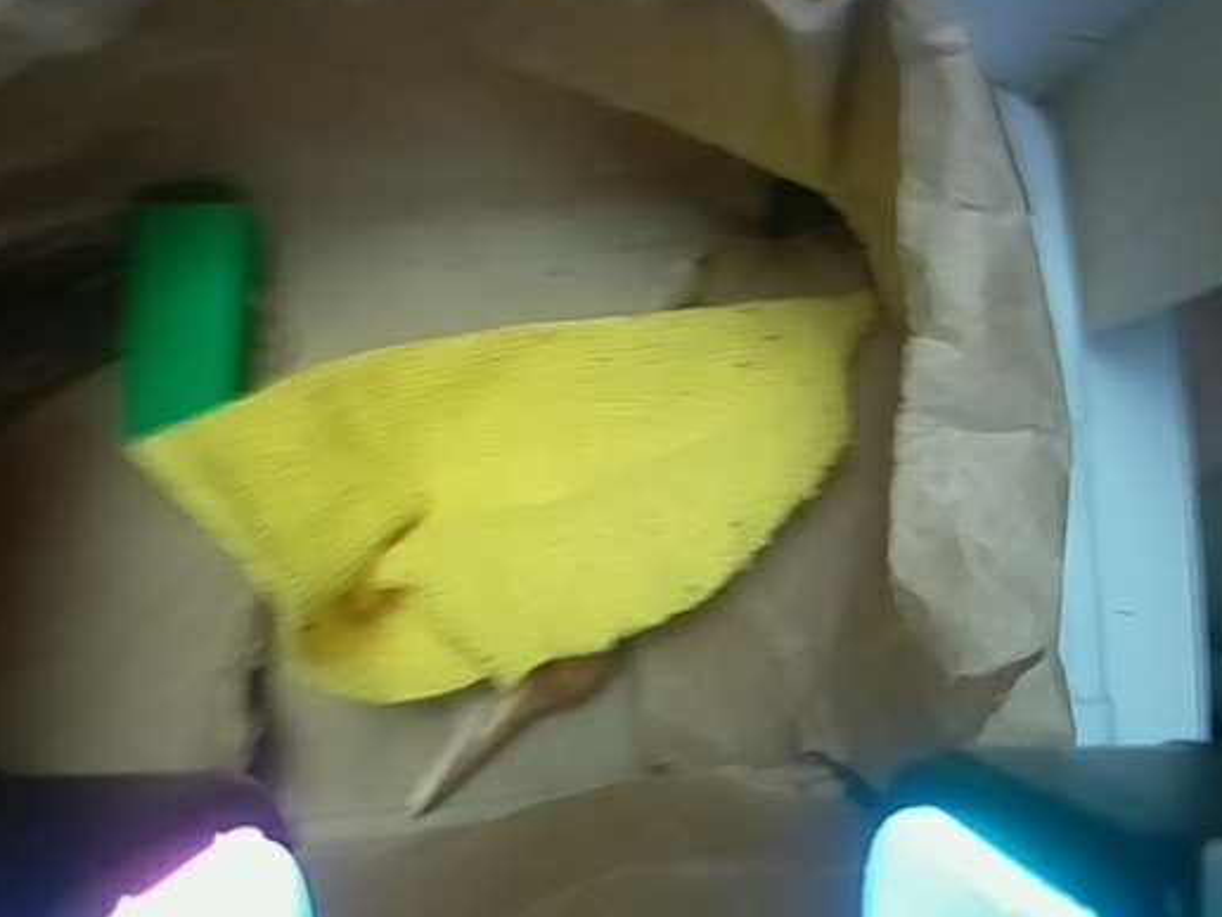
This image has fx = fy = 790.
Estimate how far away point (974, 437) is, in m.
0.119
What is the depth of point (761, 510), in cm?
18.7
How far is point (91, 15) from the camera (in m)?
0.125
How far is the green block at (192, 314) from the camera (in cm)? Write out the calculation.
Actual size ≈ 3.5 cm
Edges: (121, 310), (255, 318)
Apparent size = sqrt((255 - 121)^2 + (318 - 310)^2) = 134 px
Distance from the camera = focal length * actual size / apparent size = 790 * 3.5 / 134 = 20.6 cm
